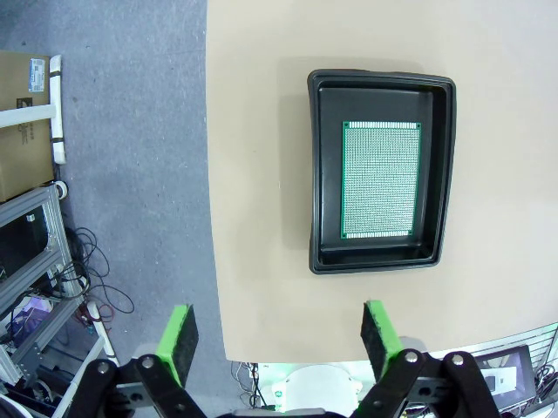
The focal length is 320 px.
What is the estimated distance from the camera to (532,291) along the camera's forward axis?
0.351m

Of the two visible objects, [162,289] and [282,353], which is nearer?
[282,353]

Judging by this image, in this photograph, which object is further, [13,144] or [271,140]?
[13,144]

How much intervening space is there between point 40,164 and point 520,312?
161.6cm

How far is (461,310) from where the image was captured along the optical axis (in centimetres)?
35.8

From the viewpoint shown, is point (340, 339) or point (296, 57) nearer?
point (296, 57)

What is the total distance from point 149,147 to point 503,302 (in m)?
1.219

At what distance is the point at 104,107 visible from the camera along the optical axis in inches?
43.10

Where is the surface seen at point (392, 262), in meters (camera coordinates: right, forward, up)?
(0.116, 0.302, -0.051)

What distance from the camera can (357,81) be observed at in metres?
0.243

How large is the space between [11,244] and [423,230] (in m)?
1.355

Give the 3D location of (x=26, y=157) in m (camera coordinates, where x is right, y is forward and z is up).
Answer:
(-1.037, 0.977, 0.229)

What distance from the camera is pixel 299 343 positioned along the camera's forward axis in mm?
374

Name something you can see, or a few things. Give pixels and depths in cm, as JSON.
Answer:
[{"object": "tray", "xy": [380, 170], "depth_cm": 29.5}]

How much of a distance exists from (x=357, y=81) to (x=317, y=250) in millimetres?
158

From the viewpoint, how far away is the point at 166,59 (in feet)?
3.393

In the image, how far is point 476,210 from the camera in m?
0.310

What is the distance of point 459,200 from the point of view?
306 millimetres
